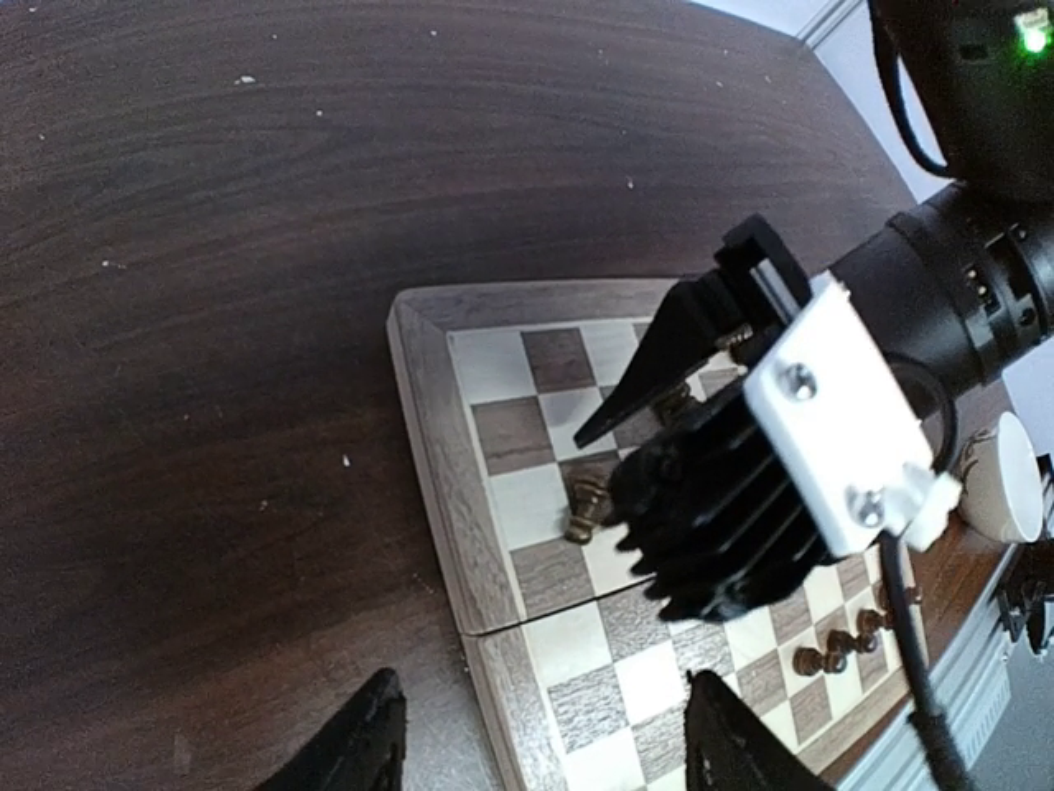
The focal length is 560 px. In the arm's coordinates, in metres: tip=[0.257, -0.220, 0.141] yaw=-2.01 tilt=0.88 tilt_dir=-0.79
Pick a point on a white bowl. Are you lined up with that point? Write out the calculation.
White bowl: pixel (1000, 503)
Spot straight below the gripper: (421, 656)
Error right in the image ≈ 0.427 m
Error up in the image ≈ 0.075 m
Image right, in the arm's axes = (cos(yaw), sin(yaw)) = (cos(-2.01), sin(-2.01)) = (-0.425, -0.905)
Image up, in the arm's axes = (-sin(yaw), cos(yaw)) = (0.905, -0.425)
Move = error right × image right + error up × image up = 0.427 × (-0.425, -0.905) + 0.075 × (0.905, -0.425) = (-0.114, -0.418) m
New position = tip + move = (0.257, -0.220) + (-0.114, -0.418) = (0.143, -0.638) m
Distance to move = √((-0.114)² + (-0.418)²) = 0.433 m
Lined up (within 0.02 m)? 0.433 ≥ 0.02, so no
